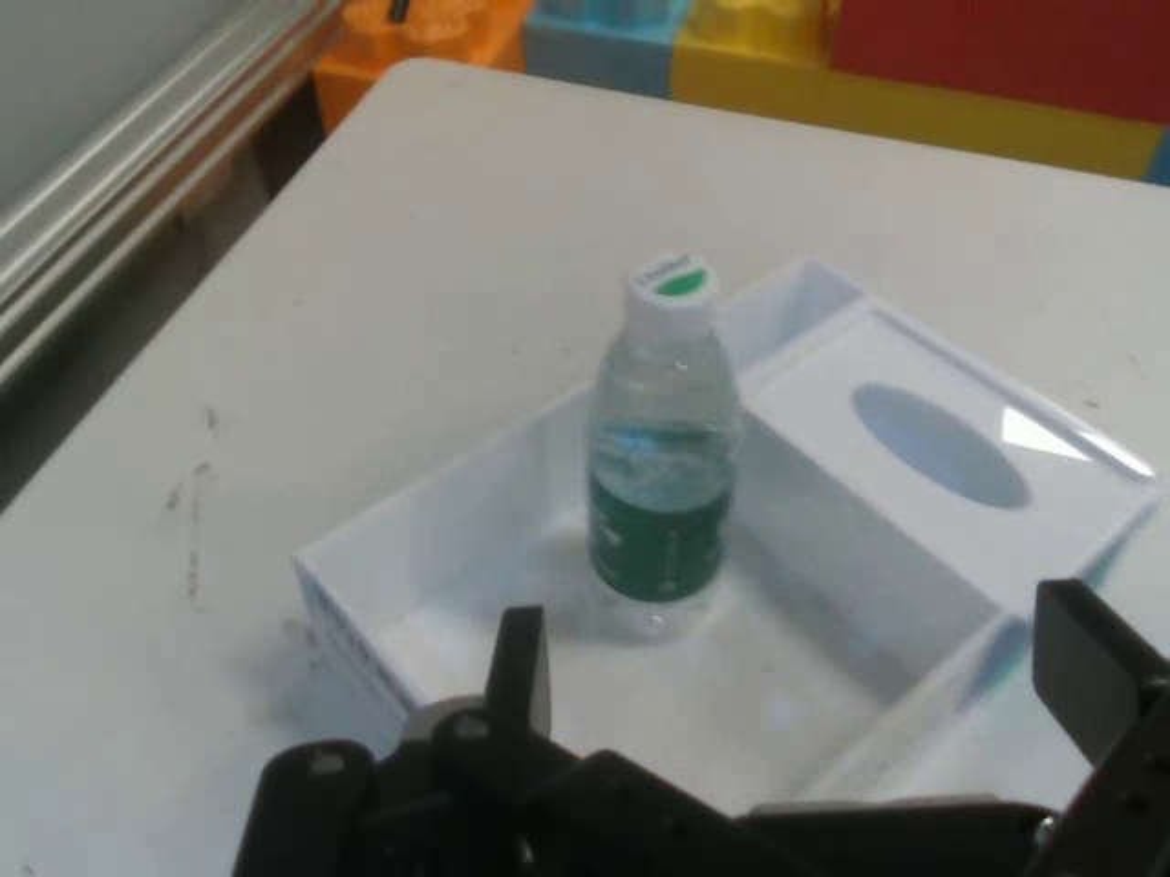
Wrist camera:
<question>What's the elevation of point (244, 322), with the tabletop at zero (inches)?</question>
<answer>0.0 inches.</answer>
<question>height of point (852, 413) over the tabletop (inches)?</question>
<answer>2.9 inches.</answer>
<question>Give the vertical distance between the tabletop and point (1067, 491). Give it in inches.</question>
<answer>3.0 inches.</answer>
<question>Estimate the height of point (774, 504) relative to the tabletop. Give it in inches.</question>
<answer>1.4 inches.</answer>
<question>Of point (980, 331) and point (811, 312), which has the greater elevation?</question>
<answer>Point (811, 312).</answer>
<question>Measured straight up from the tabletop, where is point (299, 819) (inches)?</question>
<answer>12.4 inches.</answer>
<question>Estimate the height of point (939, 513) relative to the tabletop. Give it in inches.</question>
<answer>3.0 inches.</answer>
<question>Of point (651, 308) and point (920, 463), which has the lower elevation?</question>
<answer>Point (920, 463).</answer>
